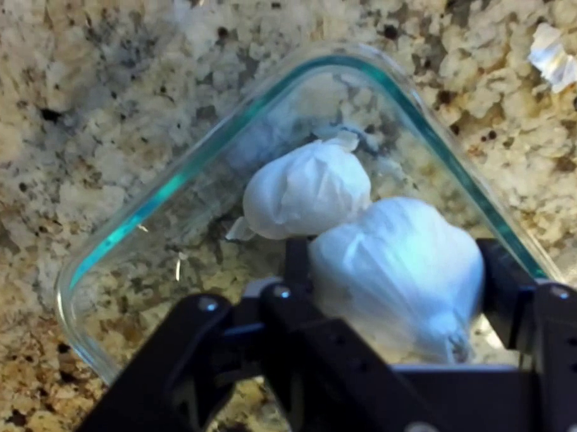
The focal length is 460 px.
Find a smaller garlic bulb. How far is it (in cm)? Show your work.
Position in the image: (306, 189)
Endpoints: (244, 214), (365, 169)
Span in the image = √((365 − 244)² + (214 − 169)²) = 129 px
Real span ≈ 5.5 cm
Distance from the camera = focal length × real span ÷ span in the image = 460 × 5.5 ÷ 129 = 19.6 cm
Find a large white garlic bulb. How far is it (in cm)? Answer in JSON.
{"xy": [407, 266], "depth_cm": 13.4}
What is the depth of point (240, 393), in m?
0.253
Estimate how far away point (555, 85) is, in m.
0.203
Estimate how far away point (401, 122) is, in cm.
21.5
